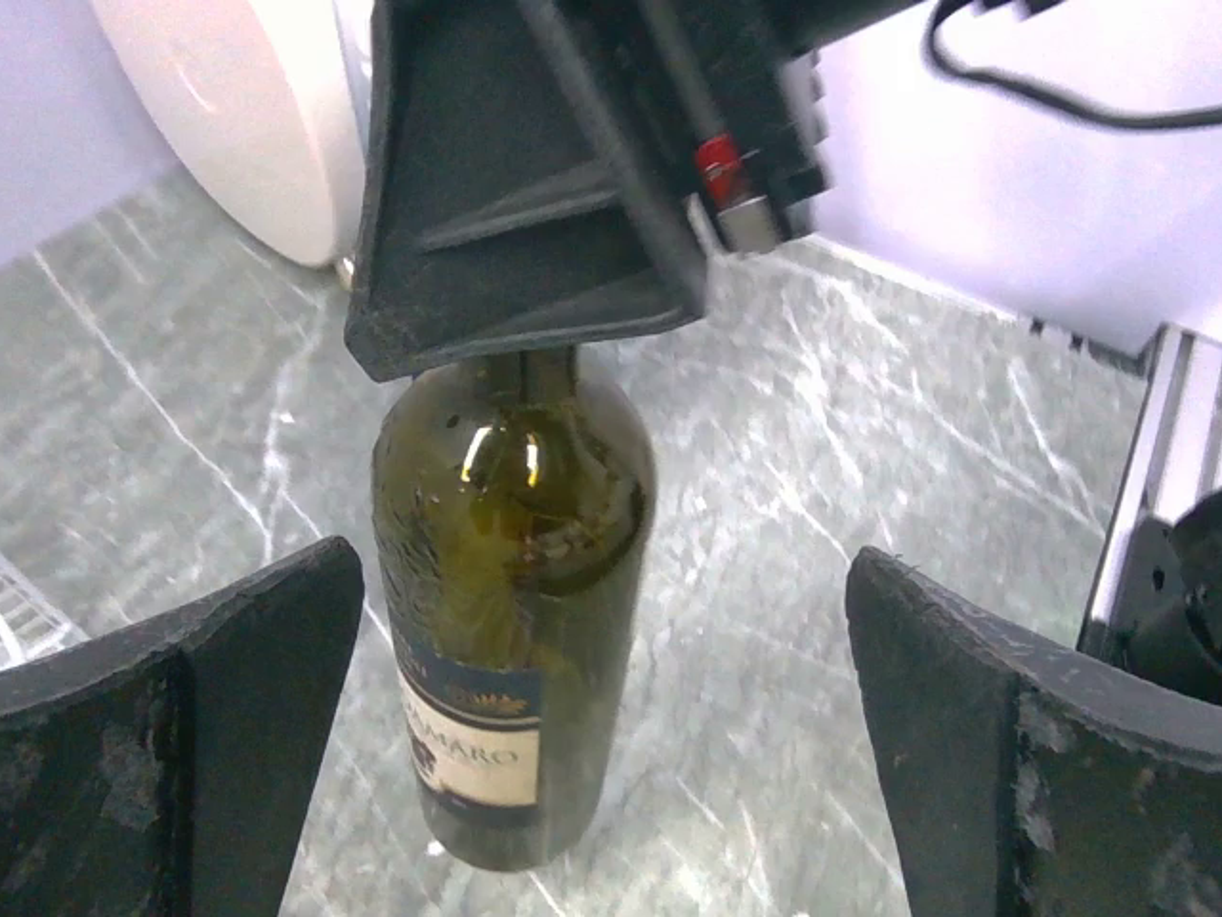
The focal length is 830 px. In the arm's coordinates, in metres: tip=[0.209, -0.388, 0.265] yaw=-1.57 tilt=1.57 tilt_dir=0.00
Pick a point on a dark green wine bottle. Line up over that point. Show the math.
Dark green wine bottle: at (510, 453)
Going straight down, the gripper lands at: (581, 883)
Gap right in the picture ≈ -0.021 m
Gap up in the picture ≈ 0.036 m
Picture right, in the arm's axes = (cos(yaw), sin(yaw)) = (cos(-1.57), sin(-1.57)) = (0.001, -1.000)
Picture up, in the arm's axes = (-sin(yaw), cos(yaw)) = (1.000, 0.001)
Move = gap right × picture right + gap up × picture up = -0.021 × (0.001, -1.000) + 0.036 × (1.000, 0.001) = (0.036, 0.021) m
Goal = tip + move = (0.209, -0.388) + (0.036, 0.021) = (0.245, -0.367) m
Distance to move = √(0.036² + 0.021²) = 0.042 m
Lined up before moving (within 0.02 m)? 0.042 ≥ 0.02, so no
